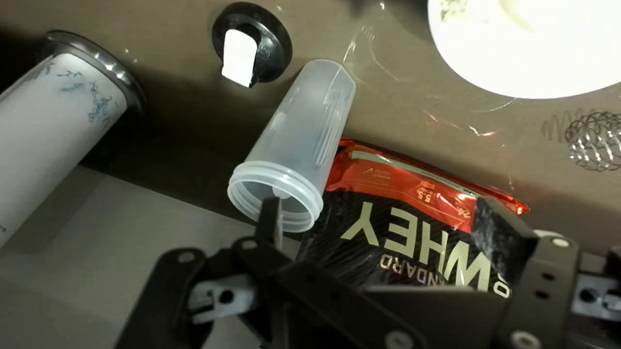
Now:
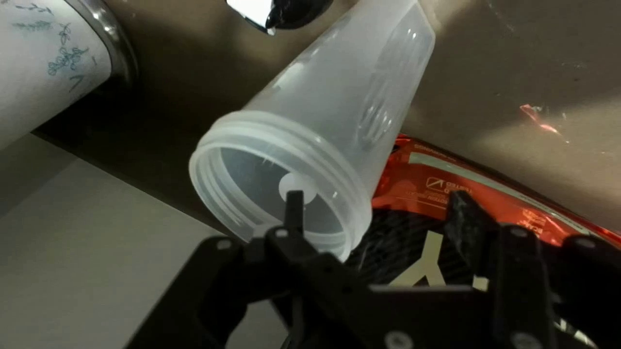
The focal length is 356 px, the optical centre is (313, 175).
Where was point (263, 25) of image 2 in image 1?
[247, 86]
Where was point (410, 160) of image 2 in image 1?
[352, 156]
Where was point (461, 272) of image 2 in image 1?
[382, 223]
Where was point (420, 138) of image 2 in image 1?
[359, 139]
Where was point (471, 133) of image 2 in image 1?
[389, 134]
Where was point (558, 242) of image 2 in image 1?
[441, 198]
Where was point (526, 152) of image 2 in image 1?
[422, 143]
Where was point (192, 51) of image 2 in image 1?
[191, 90]
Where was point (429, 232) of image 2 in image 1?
[364, 202]
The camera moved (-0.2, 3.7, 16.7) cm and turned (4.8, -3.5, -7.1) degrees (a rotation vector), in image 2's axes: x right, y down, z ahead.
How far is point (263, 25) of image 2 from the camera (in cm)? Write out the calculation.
In image 1: (247, 86)
Lens distortion: small
With the camera's turn undone = (247, 86) rotated by (-4.8, 3.5, 7.1) degrees = (280, 112)
Parallax in y = 112 − 25 = 87 px
Pixels from centre = 112 − 175 = -63 px
Depth = (focal length × move down − pixels from centre × move ahead) / parallax = (356 × 3.7 − (-63) × 16.7) / 87 = (1317.2 − (-1052.1)) / 87 = 2369.3 / 87 = 27.2 cm
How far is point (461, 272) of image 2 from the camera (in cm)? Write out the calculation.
In image 1: (382, 223)
Lens distortion: small
With the camera's turn undone = (382, 223) rotated by (-4.8, 3.5, 7.1) degrees = (398, 264)
Parallax in x = 398 − 461 = -63 px
Pixels from centre = 398 − 313 = 85 px
Depth = (focal length × move right − pixels from centre × move ahead) / parallax = (356 × (-0.2) − 85 × 16.7) / (-63) = (-71.2 − 1419.5) / (-63) = -1490.7 / (-63) = 23.7 cm
